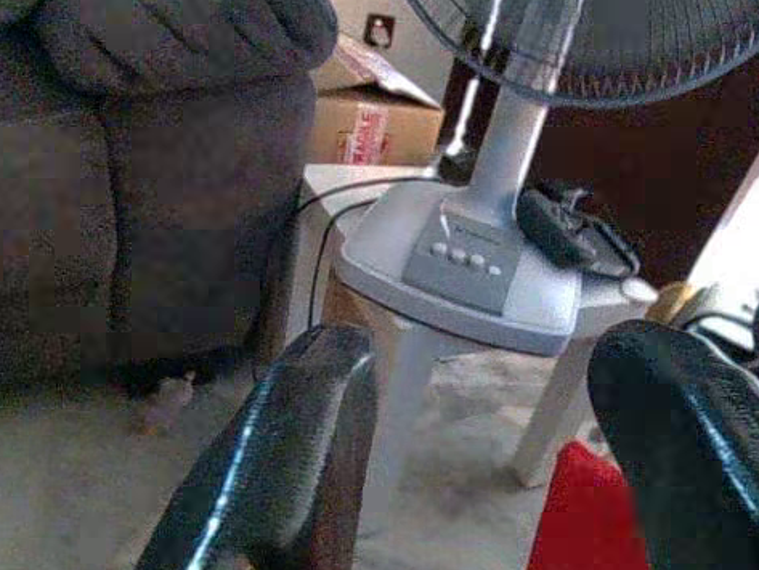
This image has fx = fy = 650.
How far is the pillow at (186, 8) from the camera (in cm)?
62.3
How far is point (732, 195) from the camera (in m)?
1.186
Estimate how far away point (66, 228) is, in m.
0.661
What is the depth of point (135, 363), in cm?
85.6
